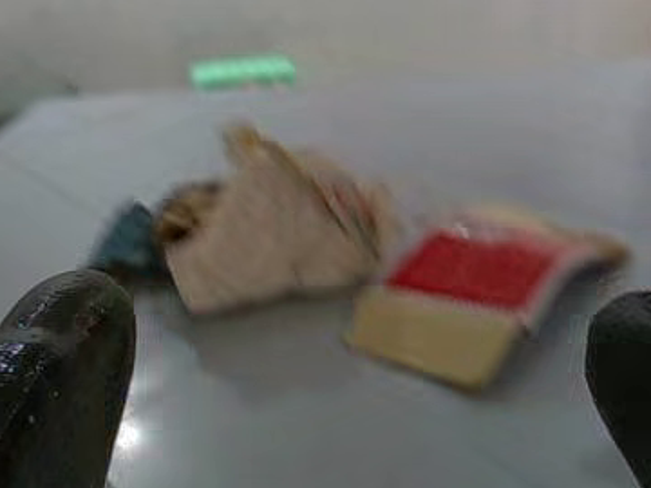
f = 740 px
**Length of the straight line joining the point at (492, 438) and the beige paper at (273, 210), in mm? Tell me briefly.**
Estimated: 152 mm.

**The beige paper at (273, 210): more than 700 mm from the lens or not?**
No

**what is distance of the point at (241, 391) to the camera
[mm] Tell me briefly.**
313 mm or so.

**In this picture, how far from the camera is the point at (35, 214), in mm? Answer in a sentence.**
I'd estimate 534 mm.

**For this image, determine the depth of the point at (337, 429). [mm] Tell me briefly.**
Approximately 286 mm.

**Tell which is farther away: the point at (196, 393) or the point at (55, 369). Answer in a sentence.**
My answer is the point at (196, 393).

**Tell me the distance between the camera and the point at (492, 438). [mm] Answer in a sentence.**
It's about 275 mm away.

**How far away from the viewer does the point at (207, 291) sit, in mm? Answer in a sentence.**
That's 347 mm.

